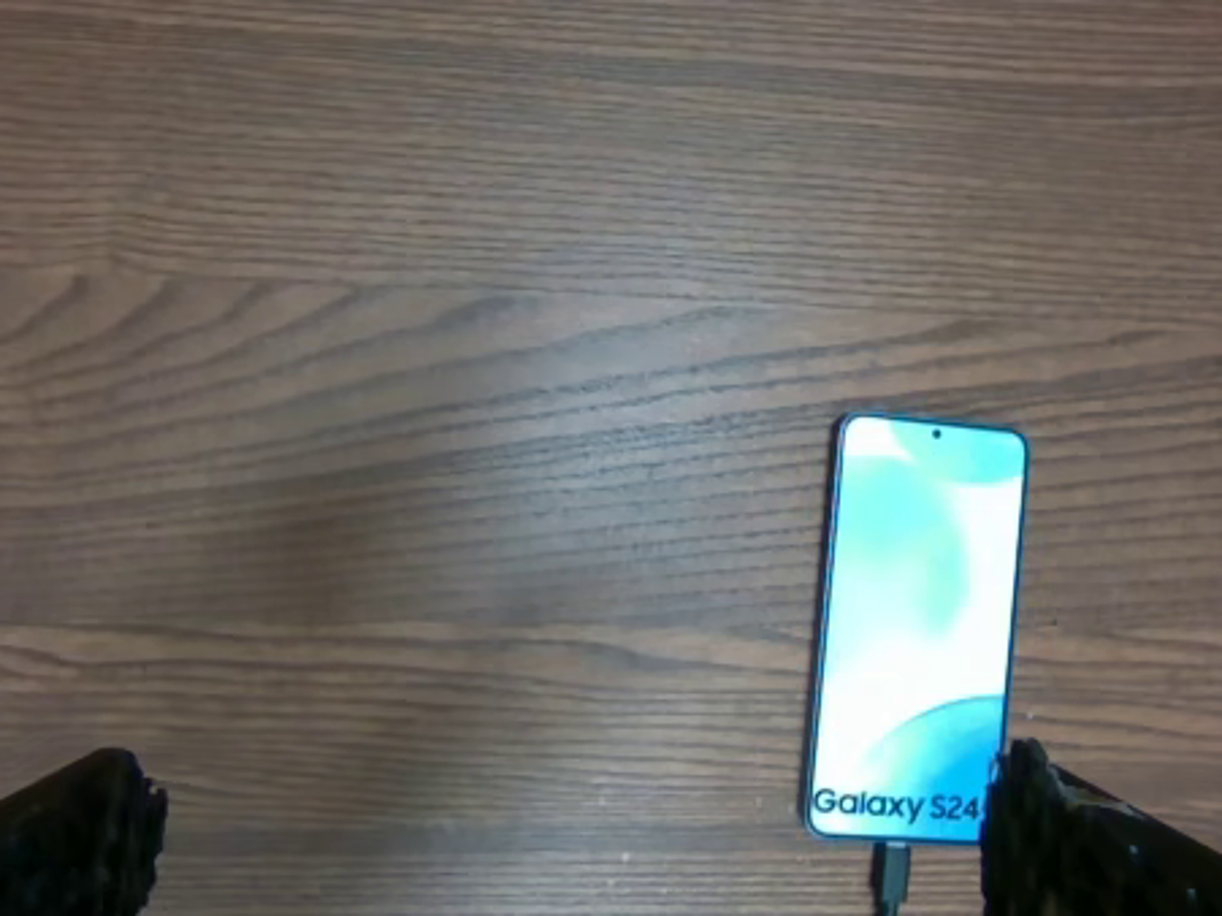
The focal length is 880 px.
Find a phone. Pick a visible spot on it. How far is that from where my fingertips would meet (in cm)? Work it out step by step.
Where the fingertips would meet: at (573, 801), depth ≈ 9.5 cm
Phone: at (919, 581), depth ≈ 33.0 cm
Forward = object depth − fingertip depth = 33.0 − 9.5 = 23.5 cm
Right of the fingertips ≈ 12.8 cm
Down from the fingertips ≈ 0.1 cm
Distance = √(forward² + right² + down²) = √(23.5² + 12.8² + 0.1²) = 26.8 cm
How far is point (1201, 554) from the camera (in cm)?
35.2
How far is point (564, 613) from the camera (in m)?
0.324
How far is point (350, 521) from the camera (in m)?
0.315
